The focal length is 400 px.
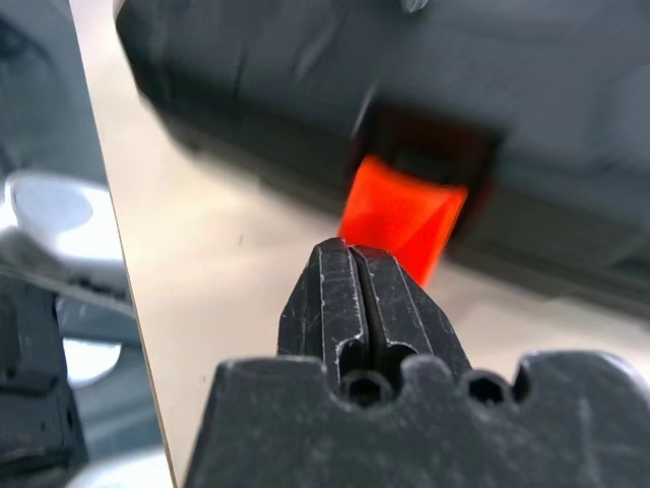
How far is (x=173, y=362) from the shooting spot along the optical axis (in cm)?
13.7

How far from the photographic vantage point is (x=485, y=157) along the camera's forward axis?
102mm

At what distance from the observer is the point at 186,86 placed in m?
0.129

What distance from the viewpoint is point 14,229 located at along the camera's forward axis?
0.996ft

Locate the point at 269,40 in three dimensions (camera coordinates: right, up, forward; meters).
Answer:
(-0.015, 0.060, 0.119)

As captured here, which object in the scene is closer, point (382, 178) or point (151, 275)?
point (382, 178)

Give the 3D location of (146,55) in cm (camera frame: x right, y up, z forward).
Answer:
(-5.7, 6.1, 13.1)

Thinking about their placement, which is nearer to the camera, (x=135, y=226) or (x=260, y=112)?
(x=260, y=112)

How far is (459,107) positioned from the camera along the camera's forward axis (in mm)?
102

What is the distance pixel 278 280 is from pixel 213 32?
0.276 feet

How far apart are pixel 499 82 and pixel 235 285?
0.106 m

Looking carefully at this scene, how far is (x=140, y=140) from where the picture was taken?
18.0cm

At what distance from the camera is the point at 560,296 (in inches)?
5.15

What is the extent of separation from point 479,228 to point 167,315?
10.9cm

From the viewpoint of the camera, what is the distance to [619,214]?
9.7 centimetres

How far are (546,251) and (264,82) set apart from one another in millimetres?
93

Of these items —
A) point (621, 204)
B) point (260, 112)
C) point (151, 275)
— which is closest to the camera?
point (621, 204)

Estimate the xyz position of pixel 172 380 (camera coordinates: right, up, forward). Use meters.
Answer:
(-0.050, -0.046, 0.134)

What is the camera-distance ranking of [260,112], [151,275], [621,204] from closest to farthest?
[621,204] → [260,112] → [151,275]

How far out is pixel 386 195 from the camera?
107mm

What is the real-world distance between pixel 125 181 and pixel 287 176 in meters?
0.079

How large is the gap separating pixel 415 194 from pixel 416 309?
0.043 meters

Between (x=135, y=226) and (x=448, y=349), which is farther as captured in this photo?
(x=135, y=226)
